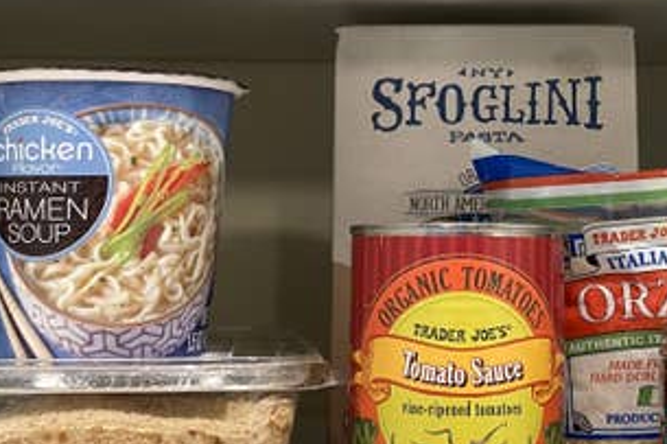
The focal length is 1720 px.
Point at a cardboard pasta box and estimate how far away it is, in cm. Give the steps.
Position in the image: (442, 119)
Endpoints: (333, 254), (626, 27)
Size in pixels = √((626 - 333)² + (254 - 27)²) = 371 px
Actual size ≈ 15.1 cm
Distance = focal length × actual size / size in pixels = 1720 × 15.1 / 371 = 70.0 cm
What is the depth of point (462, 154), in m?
0.694
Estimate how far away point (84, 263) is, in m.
0.584
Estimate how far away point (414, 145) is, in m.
0.697
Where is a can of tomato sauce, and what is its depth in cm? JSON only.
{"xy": [458, 407], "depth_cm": 56.4}
